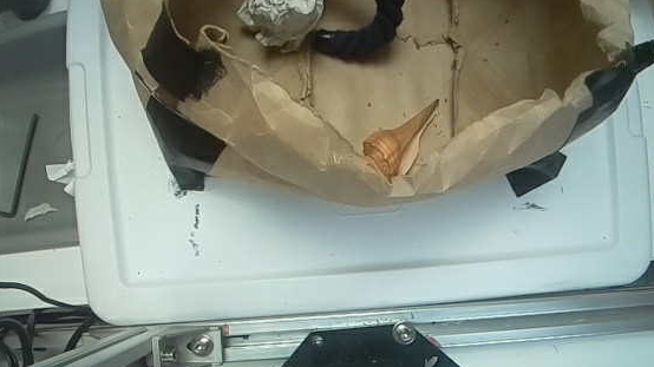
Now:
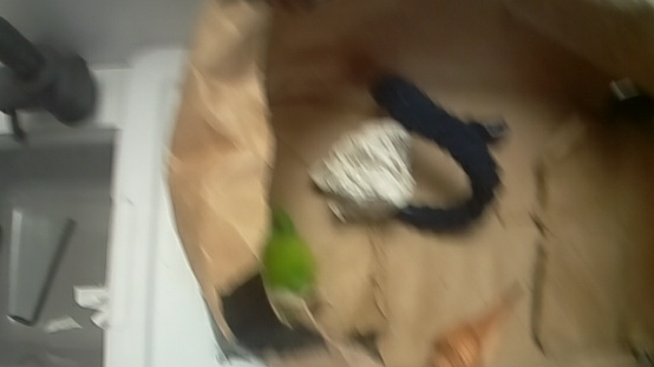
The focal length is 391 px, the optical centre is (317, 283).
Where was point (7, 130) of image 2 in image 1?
out of view
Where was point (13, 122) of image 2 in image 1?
out of view
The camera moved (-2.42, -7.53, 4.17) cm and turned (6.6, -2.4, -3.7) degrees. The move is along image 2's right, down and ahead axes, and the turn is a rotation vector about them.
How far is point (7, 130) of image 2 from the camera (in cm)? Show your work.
Same point in image 1: out of view, so can't triangulate
Depth ~ 27.3 cm
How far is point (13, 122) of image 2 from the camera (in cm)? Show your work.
Same point in image 1: out of view, so can't triangulate
Depth ~ 27.4 cm
